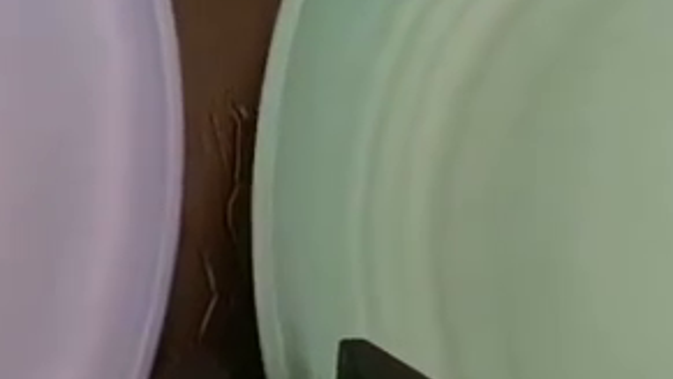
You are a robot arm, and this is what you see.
[request] Could you work out the distance between the point at x=433, y=239 and the point at x=84, y=292 (centimeters)?
[reply] 6 centimetres
[request] How far back is the point at x=445, y=308 relative to the point at x=70, y=102, as seen by the camera (centimeters)?
[reply] 2 centimetres
[request] between the point at x=433, y=239 and the point at x=61, y=93 which is further from camera
[reply] the point at x=433, y=239
[request] Would you say the point at x=84, y=292 sits under 20 centimetres away from the camera?
[reply] yes
[request] In terms of distance to the camera, which is greater: the point at x=482, y=167 or the point at x=204, y=320?
[reply] the point at x=482, y=167
[request] Quick check: how far is the point at x=445, y=308 from the point at x=482, y=167 (centimeters)?
[reply] 3 centimetres
